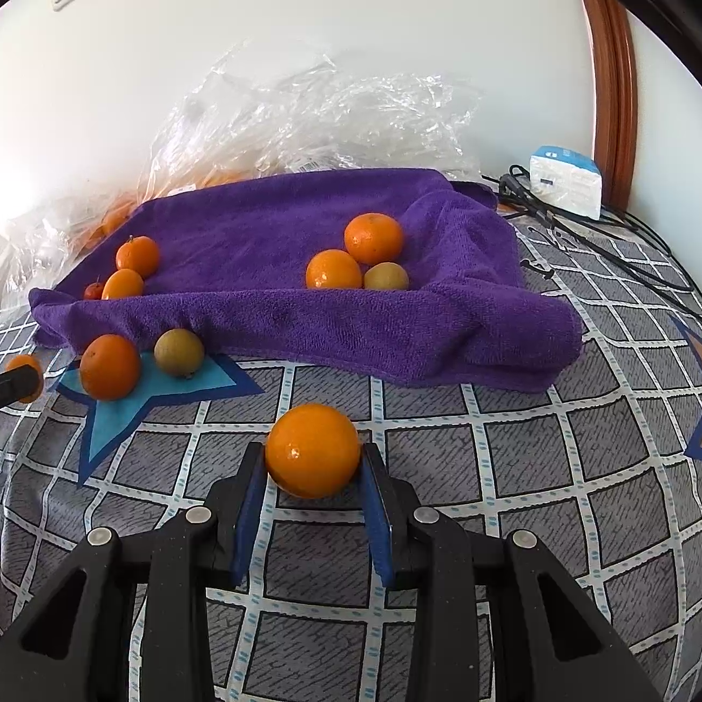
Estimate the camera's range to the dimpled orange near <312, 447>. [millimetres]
103mm
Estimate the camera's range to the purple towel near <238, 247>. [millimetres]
262mm
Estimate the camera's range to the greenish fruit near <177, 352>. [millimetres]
166mm
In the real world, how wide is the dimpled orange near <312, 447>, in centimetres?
3.2cm
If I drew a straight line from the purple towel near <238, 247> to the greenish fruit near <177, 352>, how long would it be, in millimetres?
134mm
